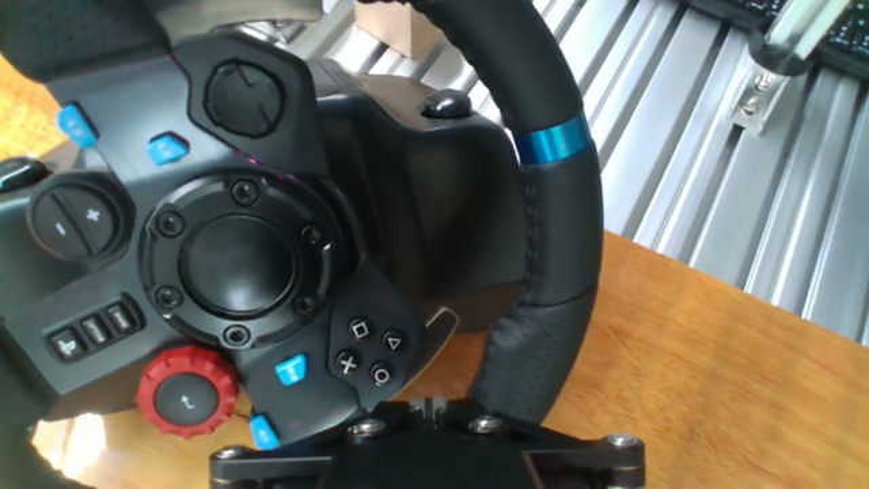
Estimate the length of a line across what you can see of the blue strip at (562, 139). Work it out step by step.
Real span ≈ 2.2 cm
Edge pixels: (521, 153), (586, 132)
Span in pixels = √((586 - 521)² + (153 - 132)²) = 68 px
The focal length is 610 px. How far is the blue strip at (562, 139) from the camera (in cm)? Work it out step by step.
Depth = focal length × real span / span in pixels = 610 × 2.2 / 68 = 19.7 cm
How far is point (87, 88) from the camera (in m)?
0.205
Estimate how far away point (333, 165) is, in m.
0.269
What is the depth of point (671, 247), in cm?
42.7
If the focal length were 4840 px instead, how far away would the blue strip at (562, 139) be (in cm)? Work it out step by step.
Depth = focal length × real span / span in pixels = 4840 × 2.2 / 68 = 156.6 cm
